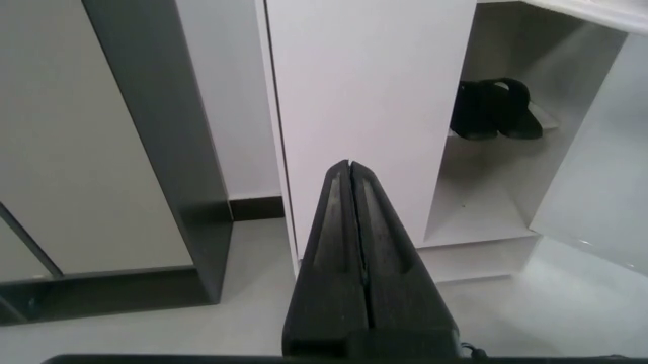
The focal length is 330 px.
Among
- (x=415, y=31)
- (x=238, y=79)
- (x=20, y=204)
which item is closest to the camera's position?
(x=415, y=31)

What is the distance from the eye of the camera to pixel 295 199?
48.1 cm

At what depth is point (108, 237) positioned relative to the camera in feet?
1.611

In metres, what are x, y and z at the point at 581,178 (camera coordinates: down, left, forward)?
(-0.011, -0.379, 0.481)

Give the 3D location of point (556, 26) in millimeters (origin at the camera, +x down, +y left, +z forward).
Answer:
(-242, -355, 499)

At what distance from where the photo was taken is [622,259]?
1.632ft

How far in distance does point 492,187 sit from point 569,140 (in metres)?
0.196

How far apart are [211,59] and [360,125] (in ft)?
1.094

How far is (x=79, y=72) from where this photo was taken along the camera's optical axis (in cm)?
35.0

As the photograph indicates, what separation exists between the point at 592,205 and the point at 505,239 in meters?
0.132

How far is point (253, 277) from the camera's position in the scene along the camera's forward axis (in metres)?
0.675

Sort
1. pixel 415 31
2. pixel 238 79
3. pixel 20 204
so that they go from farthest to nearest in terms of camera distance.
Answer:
pixel 238 79 → pixel 20 204 → pixel 415 31

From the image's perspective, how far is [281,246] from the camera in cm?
73.8

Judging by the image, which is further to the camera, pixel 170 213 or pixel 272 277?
pixel 272 277

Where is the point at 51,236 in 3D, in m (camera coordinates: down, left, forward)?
(0.074, 0.397, 0.480)

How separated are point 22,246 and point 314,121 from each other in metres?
0.471

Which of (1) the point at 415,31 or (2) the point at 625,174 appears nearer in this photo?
(1) the point at 415,31

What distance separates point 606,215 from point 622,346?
0.253m

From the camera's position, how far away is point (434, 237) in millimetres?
573

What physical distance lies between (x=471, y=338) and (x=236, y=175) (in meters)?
0.558

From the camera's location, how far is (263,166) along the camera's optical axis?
0.726m

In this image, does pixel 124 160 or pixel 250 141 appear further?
pixel 250 141

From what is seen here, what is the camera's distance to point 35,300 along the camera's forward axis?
0.599 m
